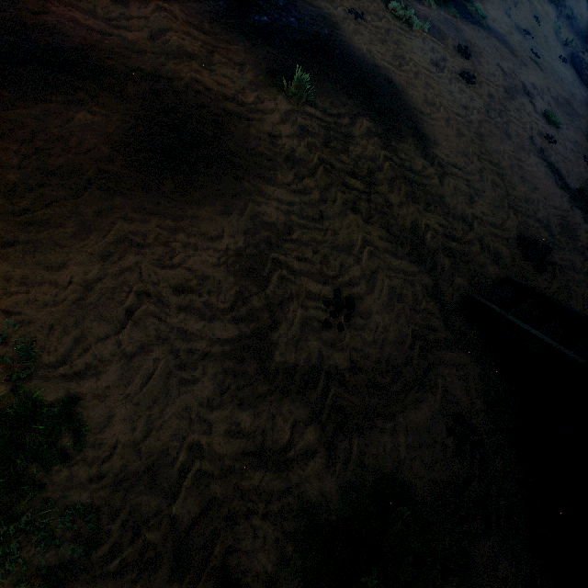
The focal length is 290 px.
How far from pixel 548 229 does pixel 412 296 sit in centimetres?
476

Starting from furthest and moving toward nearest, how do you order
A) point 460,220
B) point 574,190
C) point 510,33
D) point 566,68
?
1. point 566,68
2. point 510,33
3. point 574,190
4. point 460,220

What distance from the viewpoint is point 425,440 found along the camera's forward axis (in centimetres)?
324

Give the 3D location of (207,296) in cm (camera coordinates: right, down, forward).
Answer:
(-85, 2, 287)

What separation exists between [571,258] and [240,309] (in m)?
7.00

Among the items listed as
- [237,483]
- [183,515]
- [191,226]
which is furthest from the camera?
[191,226]

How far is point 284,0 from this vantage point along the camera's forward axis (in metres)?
5.68

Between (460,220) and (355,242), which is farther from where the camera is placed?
(460,220)

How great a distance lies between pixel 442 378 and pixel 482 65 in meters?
10.1

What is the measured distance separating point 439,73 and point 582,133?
7143 millimetres

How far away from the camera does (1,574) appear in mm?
1778

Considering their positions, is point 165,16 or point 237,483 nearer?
point 237,483

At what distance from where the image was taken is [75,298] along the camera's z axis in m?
2.48

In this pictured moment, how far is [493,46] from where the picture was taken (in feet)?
32.9

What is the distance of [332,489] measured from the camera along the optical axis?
2.66 meters

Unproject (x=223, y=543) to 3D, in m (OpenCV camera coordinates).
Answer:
(-0.53, 1.87, 2.21)

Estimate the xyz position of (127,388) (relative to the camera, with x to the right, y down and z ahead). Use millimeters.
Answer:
(-1347, 761, 2375)

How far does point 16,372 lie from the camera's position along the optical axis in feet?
7.10

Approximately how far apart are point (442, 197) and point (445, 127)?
7.45 ft

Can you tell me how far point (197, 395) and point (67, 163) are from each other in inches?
102

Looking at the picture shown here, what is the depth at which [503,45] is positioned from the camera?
10711 millimetres

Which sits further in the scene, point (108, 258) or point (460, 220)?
point (460, 220)

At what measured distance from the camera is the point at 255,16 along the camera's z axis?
5098mm
